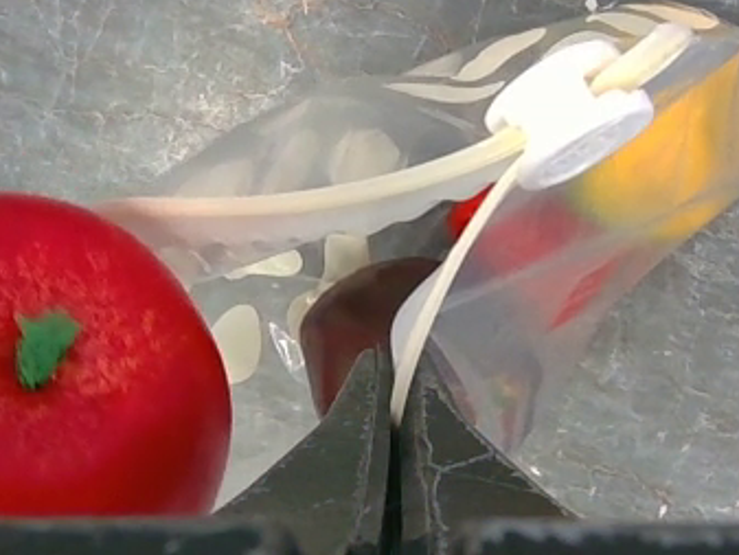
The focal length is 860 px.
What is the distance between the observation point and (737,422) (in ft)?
1.201

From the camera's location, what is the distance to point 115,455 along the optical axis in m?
0.123

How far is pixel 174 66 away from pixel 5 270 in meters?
0.261

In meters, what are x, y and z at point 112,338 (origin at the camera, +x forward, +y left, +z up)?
(0.128, 0.038, -0.009)

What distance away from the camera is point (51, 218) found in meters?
0.133

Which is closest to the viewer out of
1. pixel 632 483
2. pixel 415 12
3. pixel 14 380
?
pixel 14 380

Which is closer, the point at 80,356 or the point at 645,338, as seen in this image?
the point at 80,356

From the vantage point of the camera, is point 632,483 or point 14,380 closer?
point 14,380

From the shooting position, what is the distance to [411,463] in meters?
0.097

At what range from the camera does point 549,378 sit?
37.3 cm

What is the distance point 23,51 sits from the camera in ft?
1.231

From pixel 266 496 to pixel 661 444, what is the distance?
1.060 feet

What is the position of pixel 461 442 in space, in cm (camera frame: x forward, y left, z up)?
(10.1, -1.1, -1.9)

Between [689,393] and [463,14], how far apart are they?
188mm

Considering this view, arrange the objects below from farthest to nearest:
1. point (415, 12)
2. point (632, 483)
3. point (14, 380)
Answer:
point (632, 483)
point (415, 12)
point (14, 380)

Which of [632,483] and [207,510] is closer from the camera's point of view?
[207,510]

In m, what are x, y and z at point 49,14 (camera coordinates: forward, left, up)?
(0.370, 0.137, 0.113)

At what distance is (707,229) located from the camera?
35.1 centimetres

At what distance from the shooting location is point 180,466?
0.131 meters

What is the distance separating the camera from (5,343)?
12.0 centimetres

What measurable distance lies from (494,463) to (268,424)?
310mm

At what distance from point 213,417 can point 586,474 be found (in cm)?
27.9
